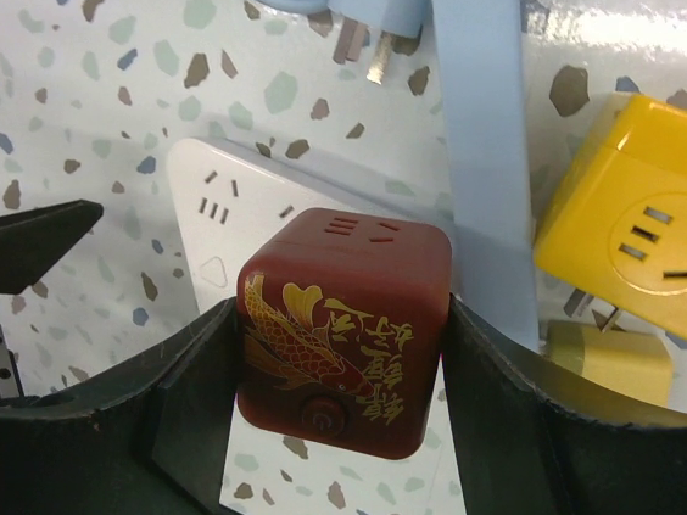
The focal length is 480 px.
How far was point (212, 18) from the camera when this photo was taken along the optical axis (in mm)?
233

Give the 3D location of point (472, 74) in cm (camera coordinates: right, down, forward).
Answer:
(4.3, -6.1, 15.8)

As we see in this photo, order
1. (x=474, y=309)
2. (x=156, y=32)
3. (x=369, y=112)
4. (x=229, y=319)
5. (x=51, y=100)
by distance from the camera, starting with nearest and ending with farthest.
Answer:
(x=229, y=319) → (x=474, y=309) → (x=369, y=112) → (x=156, y=32) → (x=51, y=100)

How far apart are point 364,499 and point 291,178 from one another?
0.667 ft

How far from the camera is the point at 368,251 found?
0.135 meters

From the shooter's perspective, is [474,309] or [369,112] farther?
[369,112]

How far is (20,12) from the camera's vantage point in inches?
10.90

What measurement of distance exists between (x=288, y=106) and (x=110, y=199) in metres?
0.139

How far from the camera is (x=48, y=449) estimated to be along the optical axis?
2.08 inches

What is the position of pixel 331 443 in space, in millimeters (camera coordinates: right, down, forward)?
(-3, 53, 135)

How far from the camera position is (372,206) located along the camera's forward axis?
0.734 feet

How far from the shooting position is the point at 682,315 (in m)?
0.142

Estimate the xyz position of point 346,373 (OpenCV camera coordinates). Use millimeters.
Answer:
(1, 30, 126)

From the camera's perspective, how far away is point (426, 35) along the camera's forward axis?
0.653ft

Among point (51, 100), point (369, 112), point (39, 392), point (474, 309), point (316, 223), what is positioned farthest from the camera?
point (39, 392)

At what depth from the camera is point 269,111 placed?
237 mm

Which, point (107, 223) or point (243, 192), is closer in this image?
point (243, 192)

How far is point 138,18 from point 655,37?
238mm

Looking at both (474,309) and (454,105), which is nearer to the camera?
(454,105)

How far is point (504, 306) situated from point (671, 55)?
109mm

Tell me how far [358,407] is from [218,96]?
0.598ft

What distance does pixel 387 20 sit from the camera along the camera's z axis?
16.6 centimetres

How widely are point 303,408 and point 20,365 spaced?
14.46 inches
